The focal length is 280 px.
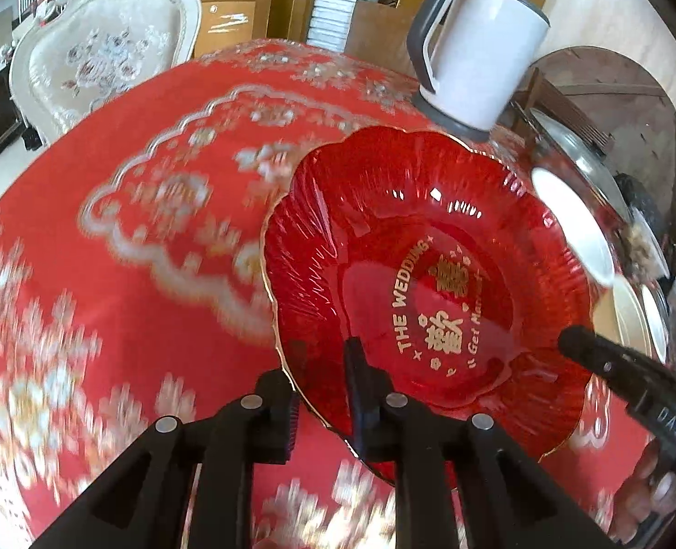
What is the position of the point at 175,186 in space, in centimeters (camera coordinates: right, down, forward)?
(-12.8, -7.0, 19.0)

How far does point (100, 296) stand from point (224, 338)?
0.09 m

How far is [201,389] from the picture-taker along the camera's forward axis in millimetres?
128

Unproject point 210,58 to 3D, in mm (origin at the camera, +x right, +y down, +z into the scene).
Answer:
(-215, -379, 350)

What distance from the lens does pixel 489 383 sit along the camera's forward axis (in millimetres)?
146

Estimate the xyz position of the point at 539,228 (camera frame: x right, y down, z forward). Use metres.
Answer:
(0.148, -0.033, 0.168)

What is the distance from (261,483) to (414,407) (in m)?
0.10

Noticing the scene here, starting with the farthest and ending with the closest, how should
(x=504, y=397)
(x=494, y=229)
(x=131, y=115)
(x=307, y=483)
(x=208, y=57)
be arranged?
1. (x=208, y=57)
2. (x=131, y=115)
3. (x=494, y=229)
4. (x=504, y=397)
5. (x=307, y=483)

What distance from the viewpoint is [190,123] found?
236mm

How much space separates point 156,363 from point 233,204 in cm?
12.2

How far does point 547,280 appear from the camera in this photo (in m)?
0.16

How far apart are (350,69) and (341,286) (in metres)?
0.45

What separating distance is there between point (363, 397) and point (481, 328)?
0.12 m

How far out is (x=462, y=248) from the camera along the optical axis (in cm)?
18.8

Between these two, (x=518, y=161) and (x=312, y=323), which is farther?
(x=518, y=161)

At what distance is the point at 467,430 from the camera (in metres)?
0.06

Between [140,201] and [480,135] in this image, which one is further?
[480,135]

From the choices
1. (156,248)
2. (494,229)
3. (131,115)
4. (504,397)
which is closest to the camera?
(504,397)

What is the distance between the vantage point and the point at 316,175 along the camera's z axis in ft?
0.47

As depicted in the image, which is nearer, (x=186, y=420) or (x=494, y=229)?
(x=186, y=420)

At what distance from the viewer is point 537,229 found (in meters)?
0.17

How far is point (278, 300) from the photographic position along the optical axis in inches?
4.50

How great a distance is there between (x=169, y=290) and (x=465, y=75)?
1.357 feet
